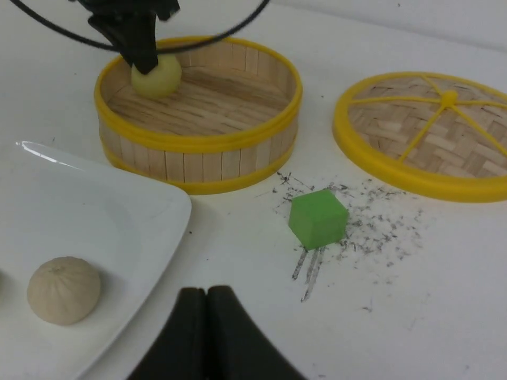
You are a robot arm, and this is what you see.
- Measured side to side, is the green cube at x=319, y=214 larger than 2.1 centimeters?
- Yep
- Which one is farther, camera-wise: the white plate at x=41, y=205 or the green cube at x=319, y=214?
- The white plate
- What depth does the camera see the bamboo steamer basket at x=204, y=139 at?
- About 43.5 centimeters
